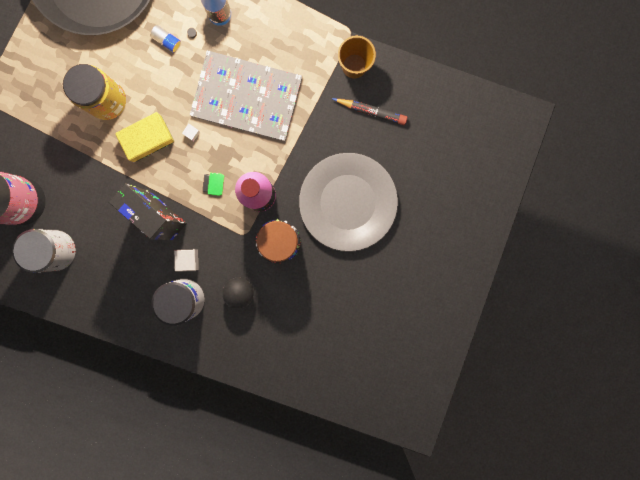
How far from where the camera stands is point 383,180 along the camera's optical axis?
135.4 centimetres

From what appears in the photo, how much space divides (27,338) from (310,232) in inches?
24.57

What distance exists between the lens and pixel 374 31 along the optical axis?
2060mm

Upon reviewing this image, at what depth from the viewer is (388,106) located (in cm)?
136.9

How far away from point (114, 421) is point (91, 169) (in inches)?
18.46

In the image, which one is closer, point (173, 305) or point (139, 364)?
point (173, 305)

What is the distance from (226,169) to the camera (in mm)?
1367

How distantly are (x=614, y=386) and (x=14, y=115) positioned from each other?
1662 millimetres

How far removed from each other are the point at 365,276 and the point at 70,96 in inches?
23.57

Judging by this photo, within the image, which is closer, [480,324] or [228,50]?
[228,50]

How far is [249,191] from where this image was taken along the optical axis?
1187 millimetres

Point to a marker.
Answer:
[373,111]

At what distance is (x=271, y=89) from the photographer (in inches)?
53.42

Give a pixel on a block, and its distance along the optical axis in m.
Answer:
(186, 260), 1.330 m

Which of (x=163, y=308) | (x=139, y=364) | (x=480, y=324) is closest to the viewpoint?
(x=163, y=308)

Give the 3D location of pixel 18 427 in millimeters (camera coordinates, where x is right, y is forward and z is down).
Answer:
(-412, 1014, 256)

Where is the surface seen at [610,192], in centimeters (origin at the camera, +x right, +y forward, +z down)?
(80.4, 205.6, -13.1)

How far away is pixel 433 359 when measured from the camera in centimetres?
136.5

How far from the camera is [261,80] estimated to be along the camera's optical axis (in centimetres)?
135.7
